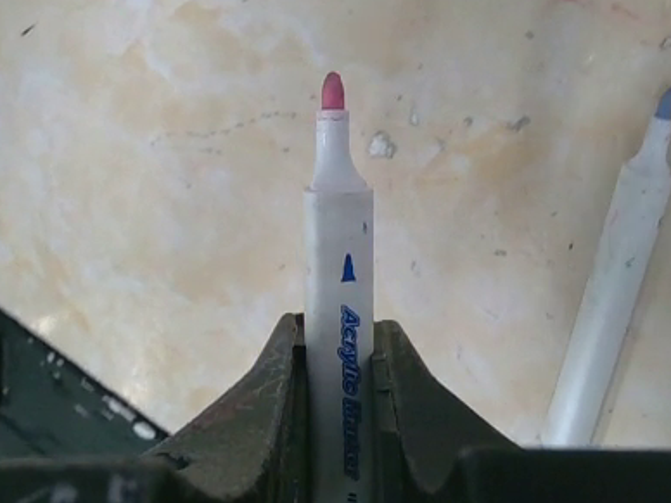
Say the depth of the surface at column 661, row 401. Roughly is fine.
0.18 meters.
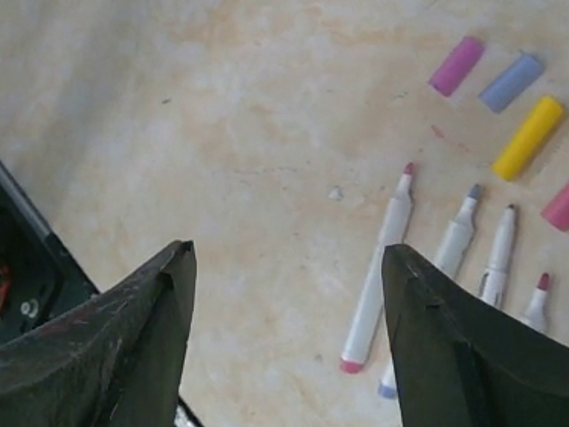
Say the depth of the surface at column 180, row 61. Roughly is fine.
0.43 meters.
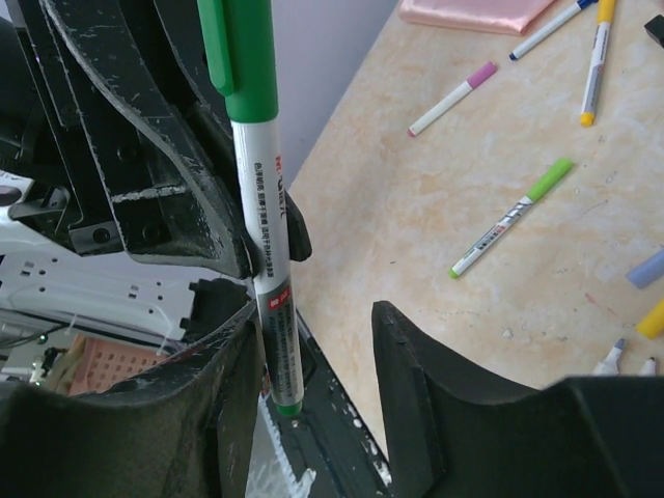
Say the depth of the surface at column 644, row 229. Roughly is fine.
0.28 meters.
